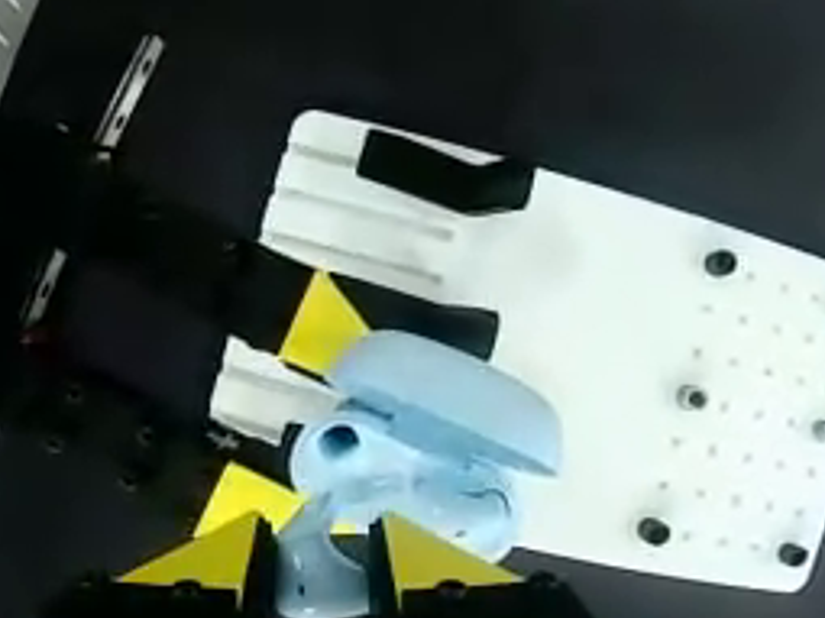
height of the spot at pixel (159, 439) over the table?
Measured up from the table, the spot at pixel (159, 439) is at 14.3 cm.
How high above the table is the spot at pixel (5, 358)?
Measured up from the table, the spot at pixel (5, 358) is at 14.9 cm.
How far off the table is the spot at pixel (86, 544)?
The spot at pixel (86, 544) is 0.0 cm above the table.
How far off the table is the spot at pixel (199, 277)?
Measured up from the table, the spot at pixel (199, 277) is at 14.5 cm.
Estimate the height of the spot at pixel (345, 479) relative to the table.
The spot at pixel (345, 479) is 15.0 cm above the table.
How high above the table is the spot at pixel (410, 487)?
Measured up from the table, the spot at pixel (410, 487) is at 15.1 cm.
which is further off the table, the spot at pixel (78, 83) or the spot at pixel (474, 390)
Of the spot at pixel (78, 83) and the spot at pixel (474, 390), the spot at pixel (474, 390) is higher.
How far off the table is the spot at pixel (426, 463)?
Measured up from the table, the spot at pixel (426, 463) is at 15.1 cm.
